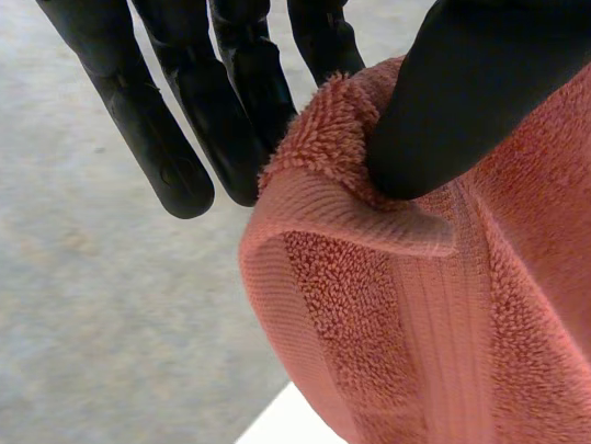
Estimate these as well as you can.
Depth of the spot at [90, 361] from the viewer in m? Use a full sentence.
The estimated depth of the spot at [90, 361] from the camera is 0.647 meters.
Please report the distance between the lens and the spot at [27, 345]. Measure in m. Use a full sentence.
The range from the camera to the spot at [27, 345] is 0.622 meters.
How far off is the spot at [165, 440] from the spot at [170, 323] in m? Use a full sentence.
The Euclidean distance from the spot at [170, 323] to the spot at [165, 440] measures 0.178 meters.
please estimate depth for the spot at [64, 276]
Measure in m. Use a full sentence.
The camera is separated from the spot at [64, 276] by 0.639 meters.
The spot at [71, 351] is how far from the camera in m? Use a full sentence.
Relative to the camera, the spot at [71, 351] sits at a depth of 0.640 meters.
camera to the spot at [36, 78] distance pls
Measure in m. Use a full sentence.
The spot at [36, 78] sits 0.633 meters from the camera.
